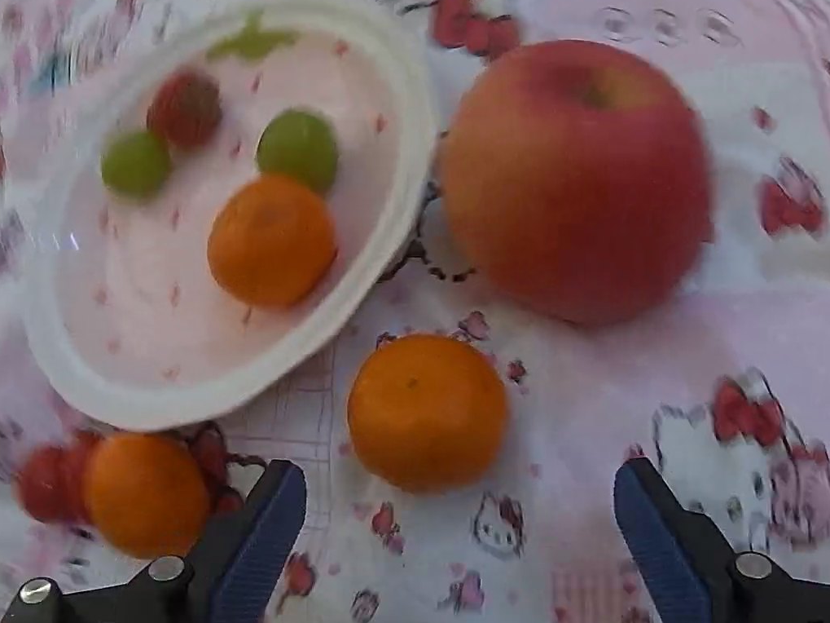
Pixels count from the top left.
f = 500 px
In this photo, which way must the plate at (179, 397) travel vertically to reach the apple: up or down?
up
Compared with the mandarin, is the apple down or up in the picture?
up
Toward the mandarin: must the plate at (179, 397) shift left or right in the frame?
right
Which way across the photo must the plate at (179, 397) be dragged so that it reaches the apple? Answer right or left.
right
